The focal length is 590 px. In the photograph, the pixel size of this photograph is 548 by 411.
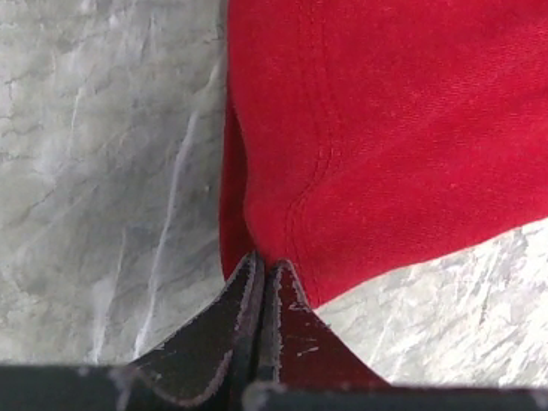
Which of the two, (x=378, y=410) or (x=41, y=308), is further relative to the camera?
(x=41, y=308)

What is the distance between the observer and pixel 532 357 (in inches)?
10.50

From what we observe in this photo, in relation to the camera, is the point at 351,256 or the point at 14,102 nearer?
the point at 14,102

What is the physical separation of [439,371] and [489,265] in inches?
1.92

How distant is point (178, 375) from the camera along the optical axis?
0.08 meters

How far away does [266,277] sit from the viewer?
0.426 feet

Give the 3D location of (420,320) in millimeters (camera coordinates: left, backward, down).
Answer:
(-56, -220, 44)

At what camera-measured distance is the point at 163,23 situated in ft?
0.45

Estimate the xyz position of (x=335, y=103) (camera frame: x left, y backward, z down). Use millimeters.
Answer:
(-17, -161, -28)

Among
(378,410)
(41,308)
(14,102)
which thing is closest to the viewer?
(378,410)

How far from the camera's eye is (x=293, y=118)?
15.7 cm

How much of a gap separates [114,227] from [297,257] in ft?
0.17

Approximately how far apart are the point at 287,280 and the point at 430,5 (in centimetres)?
9.3

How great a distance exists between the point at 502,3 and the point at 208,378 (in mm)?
151

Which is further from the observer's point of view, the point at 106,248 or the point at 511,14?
the point at 511,14

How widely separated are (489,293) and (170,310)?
133 millimetres

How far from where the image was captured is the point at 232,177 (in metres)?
0.16

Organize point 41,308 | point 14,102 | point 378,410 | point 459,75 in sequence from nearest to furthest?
1. point 378,410
2. point 14,102
3. point 41,308
4. point 459,75

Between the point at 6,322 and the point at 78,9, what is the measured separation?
79 mm

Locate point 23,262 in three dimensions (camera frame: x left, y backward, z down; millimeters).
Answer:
(61, -144, 14)

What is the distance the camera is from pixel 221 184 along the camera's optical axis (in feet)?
0.52

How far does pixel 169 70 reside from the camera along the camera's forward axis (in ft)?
0.47

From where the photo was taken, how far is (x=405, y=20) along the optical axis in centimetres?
16.3
